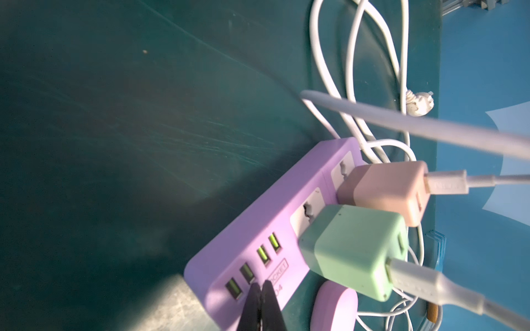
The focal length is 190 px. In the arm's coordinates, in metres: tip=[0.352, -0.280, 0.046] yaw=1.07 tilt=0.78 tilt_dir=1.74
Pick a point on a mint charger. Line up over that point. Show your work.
Mint charger: pixel (352, 249)
Going straight down, the gripper lands at: (255, 280)
Gap right in the image ≈ 0.040 m
Gap up in the image ≈ 0.016 m
Image right, in the arm's axes = (cos(yaw), sin(yaw)) = (cos(1.07), sin(1.07)) = (0.480, 0.877)
Image up, in the arm's axes = (-sin(yaw), cos(yaw)) = (-0.877, 0.480)
Move = gap right · image right + gap up · image up = 0.040 · (0.480, 0.877) + 0.016 · (-0.877, 0.480) = (0.005, 0.043) m
Goal = tip + move = (0.352, -0.280) + (0.005, 0.043) = (0.357, -0.237) m
Length of the move = √(0.005² + 0.043²) = 0.043 m
Lined up before the move (within 0.02 m)? 0.043 ≥ 0.02, so no
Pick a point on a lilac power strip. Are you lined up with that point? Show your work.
Lilac power strip: pixel (258, 218)
Going straight down, the gripper lands at: (255, 280)
Gap right in the image ≈ 0.011 m
Gap up in the image ≈ 0.028 m
Image right, in the arm's axes = (cos(yaw), sin(yaw)) = (cos(1.07), sin(1.07)) = (0.480, 0.877)
Image up, in the arm's axes = (-sin(yaw), cos(yaw)) = (-0.877, 0.480)
Move = gap right · image right + gap up · image up = 0.011 · (0.480, 0.877) + 0.028 · (-0.877, 0.480) = (-0.019, 0.023) m
Goal = tip + move = (0.352, -0.280) + (-0.019, 0.023) = (0.333, -0.257) m
Length of the move = √((-0.019)² + 0.023²) = 0.030 m
Lined up (within 0.02 m)? 0.030 ≥ 0.02, so no
